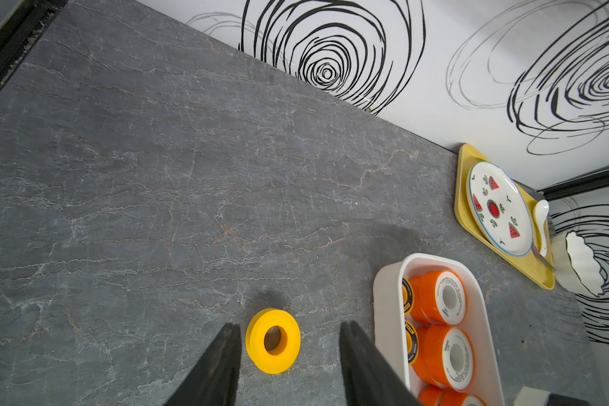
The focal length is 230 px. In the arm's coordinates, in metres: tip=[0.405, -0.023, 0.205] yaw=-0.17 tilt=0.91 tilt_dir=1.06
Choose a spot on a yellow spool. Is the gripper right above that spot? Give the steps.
Yellow spool: pixel (272, 361)
Where the gripper would land: (221, 310)
Offset right in the picture: about 0.054 m
Offset up in the picture: about -0.047 m
Picture right, in the arm's axes = (cos(yaw), sin(yaw)) = (cos(-0.17), sin(-0.17)) = (0.986, -0.169)
Picture up, in the arm's axes = (-sin(yaw), cos(yaw)) = (0.169, 0.986)
Move = offset right * picture right + offset up * picture up = 0.054 * (0.986, -0.169) + (-0.047) * (0.169, 0.986) = (0.045, -0.055) m
Goal = tip + move = (0.405, -0.023) + (0.045, -0.055) = (0.450, -0.078) m
Distance to move = sqrt(0.045^2 + (-0.055)^2) = 0.071 m
Lined up (within 0.02 m)? 0.071 >= 0.02, so no
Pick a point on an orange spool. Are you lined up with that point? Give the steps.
Orange spool: pixel (448, 354)
Where the gripper would land: (221, 310)
Offset right in the picture: about 0.288 m
Offset up in the picture: about -0.053 m
Picture right, in the arm's axes = (cos(yaw), sin(yaw)) = (cos(-0.17), sin(-0.17)) = (0.986, -0.169)
Picture up, in the arm's axes = (-sin(yaw), cos(yaw)) = (0.169, 0.986)
Move = offset right * picture right + offset up * picture up = 0.288 * (0.986, -0.169) + (-0.053) * (0.169, 0.986) = (0.275, -0.101) m
Goal = tip + move = (0.405, -0.023) + (0.275, -0.101) = (0.680, -0.124) m
Distance to move = sqrt(0.275^2 + (-0.101)^2) = 0.293 m
Lined up (within 0.02 m)? 0.293 >= 0.02, so no
